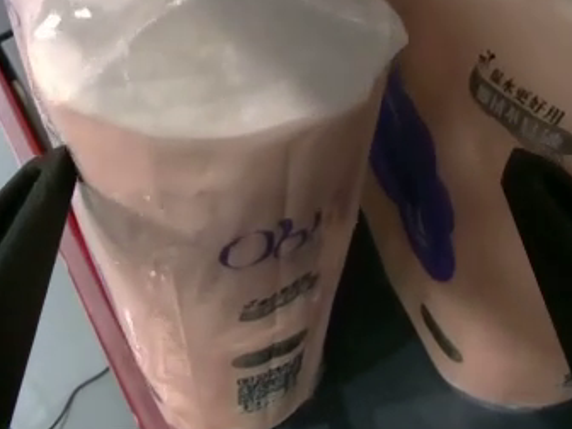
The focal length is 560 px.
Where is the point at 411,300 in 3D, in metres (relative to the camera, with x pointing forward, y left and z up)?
(0.252, -0.055, -0.038)

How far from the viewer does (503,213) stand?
15.7 centimetres

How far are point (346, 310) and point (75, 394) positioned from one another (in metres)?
1.082

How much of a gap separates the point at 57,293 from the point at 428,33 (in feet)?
4.191

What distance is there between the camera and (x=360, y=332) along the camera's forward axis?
0.268m

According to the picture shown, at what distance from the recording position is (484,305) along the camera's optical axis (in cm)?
19.3

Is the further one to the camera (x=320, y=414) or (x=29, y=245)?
(x=320, y=414)

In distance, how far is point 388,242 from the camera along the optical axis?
25.7 cm

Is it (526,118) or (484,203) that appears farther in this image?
(484,203)

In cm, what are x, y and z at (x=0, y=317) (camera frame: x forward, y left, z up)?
(8.5, 4.4, -1.6)

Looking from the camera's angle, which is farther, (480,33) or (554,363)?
(554,363)

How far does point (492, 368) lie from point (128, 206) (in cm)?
16.5

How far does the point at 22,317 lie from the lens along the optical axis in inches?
3.69

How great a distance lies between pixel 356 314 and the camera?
0.272 metres

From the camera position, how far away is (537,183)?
0.115 m

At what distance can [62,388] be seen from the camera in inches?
46.90
